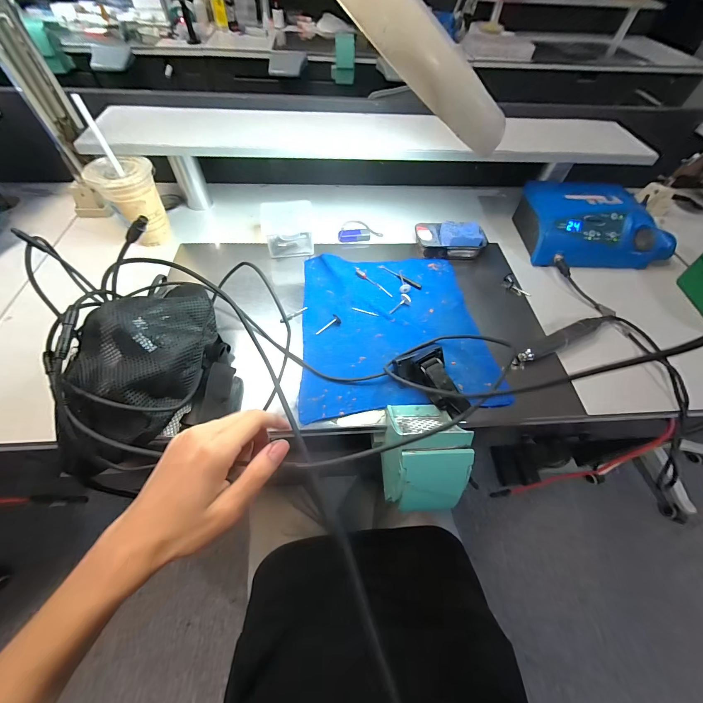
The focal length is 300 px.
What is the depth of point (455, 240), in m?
0.552
